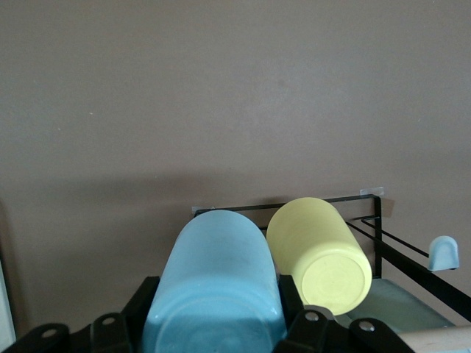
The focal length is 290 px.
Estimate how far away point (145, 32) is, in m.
0.32
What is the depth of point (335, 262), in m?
0.19
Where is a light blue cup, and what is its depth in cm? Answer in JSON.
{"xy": [216, 303], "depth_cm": 10.9}
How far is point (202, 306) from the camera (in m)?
0.11
